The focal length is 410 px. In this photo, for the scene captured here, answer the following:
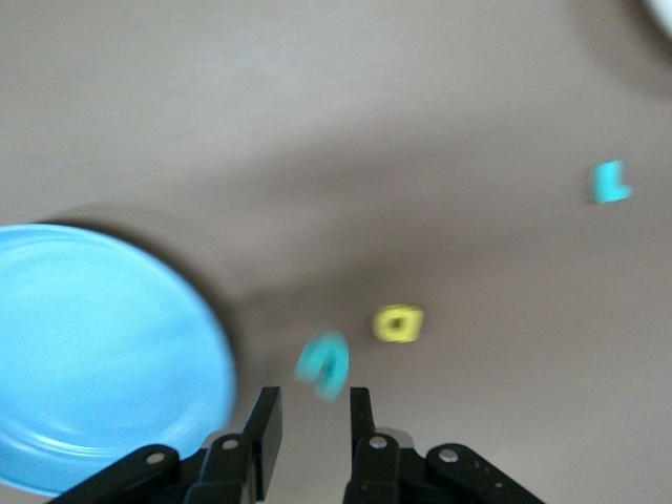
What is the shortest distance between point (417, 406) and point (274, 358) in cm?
11.6

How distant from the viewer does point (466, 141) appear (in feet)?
0.82

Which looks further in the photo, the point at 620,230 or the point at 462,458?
the point at 620,230

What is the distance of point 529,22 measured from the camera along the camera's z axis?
232 millimetres

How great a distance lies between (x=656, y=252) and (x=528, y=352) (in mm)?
112

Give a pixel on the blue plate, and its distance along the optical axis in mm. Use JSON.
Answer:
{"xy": [95, 348], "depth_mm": 269}

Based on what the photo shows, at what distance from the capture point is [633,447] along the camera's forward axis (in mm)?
338

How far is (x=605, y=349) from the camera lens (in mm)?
306

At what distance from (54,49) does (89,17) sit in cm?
2.7

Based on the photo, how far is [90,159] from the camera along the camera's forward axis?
239 millimetres

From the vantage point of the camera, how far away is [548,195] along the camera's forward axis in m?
0.27

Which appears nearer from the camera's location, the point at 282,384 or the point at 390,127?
the point at 390,127

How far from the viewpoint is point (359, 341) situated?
29.0cm

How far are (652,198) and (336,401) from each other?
0.26 metres

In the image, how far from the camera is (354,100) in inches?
9.41

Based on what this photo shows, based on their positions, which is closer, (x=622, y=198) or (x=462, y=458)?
(x=462, y=458)

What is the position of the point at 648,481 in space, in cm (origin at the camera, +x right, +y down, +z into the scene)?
(26.8, 19.5, 35.1)

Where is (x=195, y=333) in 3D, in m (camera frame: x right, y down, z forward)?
(-0.093, 0.050, 0.264)
